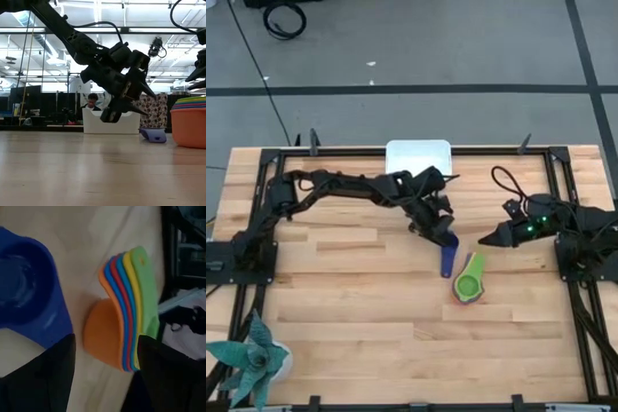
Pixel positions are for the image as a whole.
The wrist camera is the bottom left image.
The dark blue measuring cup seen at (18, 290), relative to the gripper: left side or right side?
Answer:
Left.
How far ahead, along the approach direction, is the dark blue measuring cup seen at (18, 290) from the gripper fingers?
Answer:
25 mm.
